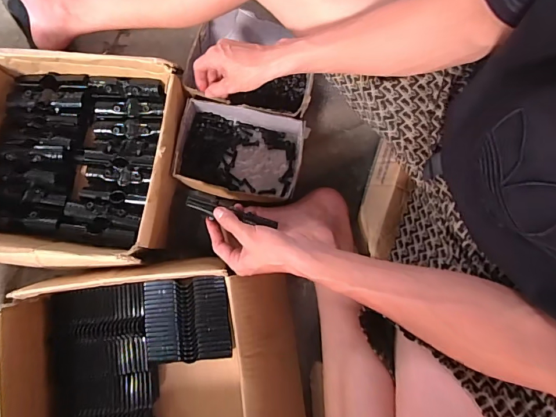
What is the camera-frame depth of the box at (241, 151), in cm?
67.6
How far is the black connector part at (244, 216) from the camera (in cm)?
55.3
